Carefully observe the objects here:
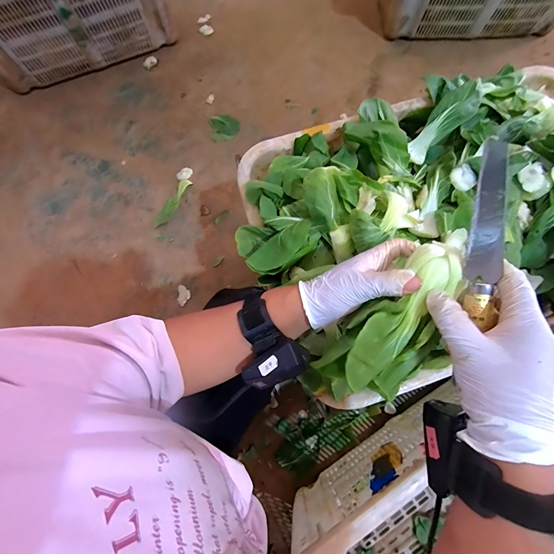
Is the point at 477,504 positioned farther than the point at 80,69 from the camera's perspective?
No

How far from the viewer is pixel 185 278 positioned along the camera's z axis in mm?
843

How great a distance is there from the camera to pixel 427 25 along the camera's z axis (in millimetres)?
1004

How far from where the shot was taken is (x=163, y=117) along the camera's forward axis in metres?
1.00

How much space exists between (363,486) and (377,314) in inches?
15.39

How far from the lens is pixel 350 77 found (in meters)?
1.03

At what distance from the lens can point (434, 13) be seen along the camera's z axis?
3.174ft

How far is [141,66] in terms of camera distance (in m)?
1.08

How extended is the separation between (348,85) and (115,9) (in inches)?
29.83

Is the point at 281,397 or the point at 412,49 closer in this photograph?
the point at 281,397

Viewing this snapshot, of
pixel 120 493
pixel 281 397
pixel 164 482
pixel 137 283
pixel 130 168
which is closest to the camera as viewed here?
pixel 120 493

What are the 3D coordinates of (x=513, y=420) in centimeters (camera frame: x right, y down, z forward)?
(15.2, 9.2, 19.3)

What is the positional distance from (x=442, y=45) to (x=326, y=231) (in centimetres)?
112.2

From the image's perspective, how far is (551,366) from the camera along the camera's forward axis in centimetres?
20.0

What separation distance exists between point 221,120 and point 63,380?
0.97 metres

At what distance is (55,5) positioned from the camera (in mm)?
816

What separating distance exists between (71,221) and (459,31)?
1.41 m

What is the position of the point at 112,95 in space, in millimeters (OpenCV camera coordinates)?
(-556, -615, 1012)

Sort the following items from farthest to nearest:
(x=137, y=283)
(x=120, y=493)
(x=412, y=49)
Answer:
(x=412, y=49), (x=137, y=283), (x=120, y=493)

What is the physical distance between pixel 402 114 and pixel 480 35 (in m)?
0.83

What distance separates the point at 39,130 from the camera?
95.8 centimetres

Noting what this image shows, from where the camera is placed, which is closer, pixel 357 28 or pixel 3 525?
pixel 3 525

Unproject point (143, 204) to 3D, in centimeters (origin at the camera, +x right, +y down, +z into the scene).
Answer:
(-40.2, -21.8, 90.0)
